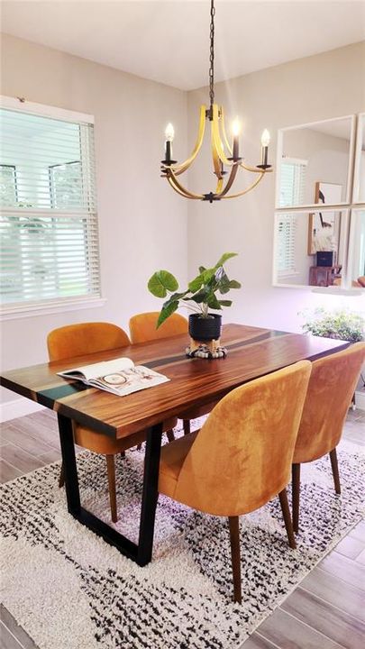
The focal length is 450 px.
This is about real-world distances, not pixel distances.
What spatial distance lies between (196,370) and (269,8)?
7.35 feet

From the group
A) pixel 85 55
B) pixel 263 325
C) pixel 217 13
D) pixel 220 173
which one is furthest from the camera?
pixel 263 325

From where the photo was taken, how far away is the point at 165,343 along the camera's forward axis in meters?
2.49

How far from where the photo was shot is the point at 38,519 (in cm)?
212

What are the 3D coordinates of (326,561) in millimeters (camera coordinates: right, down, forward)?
(598, 980, 1853)

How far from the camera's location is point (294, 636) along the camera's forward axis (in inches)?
59.0

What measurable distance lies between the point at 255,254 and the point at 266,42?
160cm

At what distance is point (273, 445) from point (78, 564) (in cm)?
95

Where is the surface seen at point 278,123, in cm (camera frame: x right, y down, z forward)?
(78, -164, 364)

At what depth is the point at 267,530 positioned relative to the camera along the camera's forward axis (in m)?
2.03

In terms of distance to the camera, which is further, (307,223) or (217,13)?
(307,223)

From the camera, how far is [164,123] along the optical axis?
408 cm

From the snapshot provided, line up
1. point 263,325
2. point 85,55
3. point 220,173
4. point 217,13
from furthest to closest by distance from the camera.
1. point 263,325
2. point 85,55
3. point 217,13
4. point 220,173

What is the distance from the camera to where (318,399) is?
186cm

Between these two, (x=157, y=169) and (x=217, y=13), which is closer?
(x=217, y=13)

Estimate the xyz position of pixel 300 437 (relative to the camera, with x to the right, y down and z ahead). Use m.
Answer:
(0.51, 0.49, 1.92)

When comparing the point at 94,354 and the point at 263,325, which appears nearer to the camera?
the point at 94,354

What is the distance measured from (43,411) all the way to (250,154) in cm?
277

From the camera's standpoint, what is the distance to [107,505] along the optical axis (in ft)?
7.29

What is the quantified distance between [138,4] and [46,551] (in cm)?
294

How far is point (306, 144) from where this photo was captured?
3.48 m

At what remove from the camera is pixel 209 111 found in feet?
6.81

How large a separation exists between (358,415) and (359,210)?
1.52m
